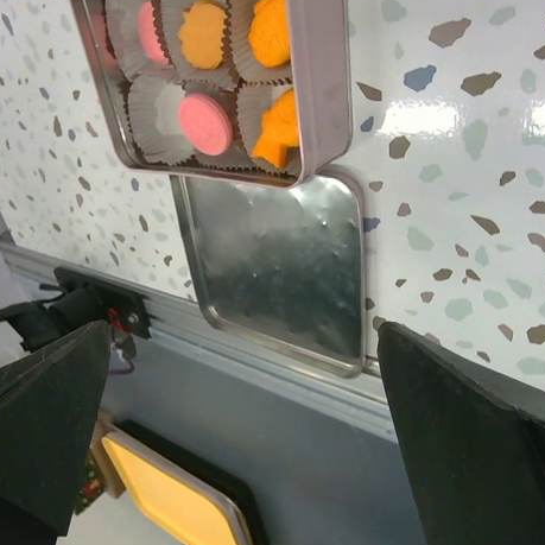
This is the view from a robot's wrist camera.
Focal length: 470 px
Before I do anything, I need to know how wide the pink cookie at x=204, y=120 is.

1.7 inches

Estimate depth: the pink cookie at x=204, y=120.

12.4 inches

